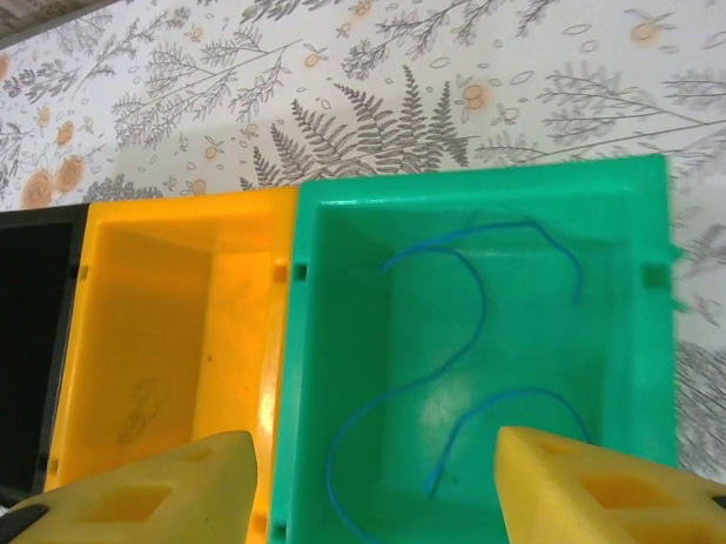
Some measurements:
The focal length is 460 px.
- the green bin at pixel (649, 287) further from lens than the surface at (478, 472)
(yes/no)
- No
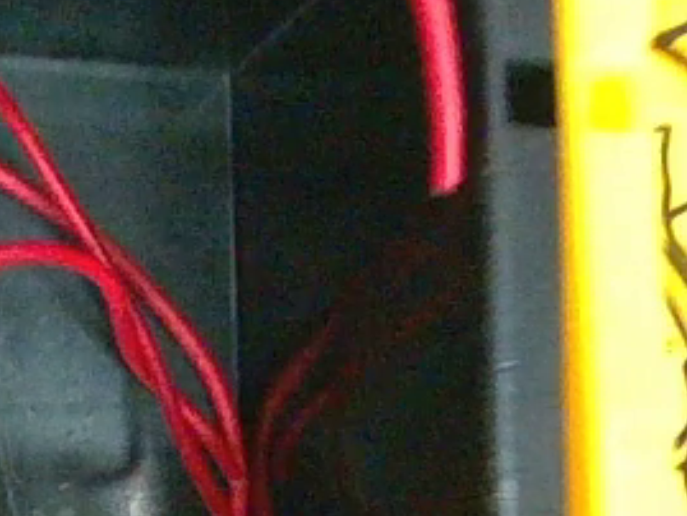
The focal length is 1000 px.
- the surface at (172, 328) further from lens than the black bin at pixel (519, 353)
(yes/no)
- Yes
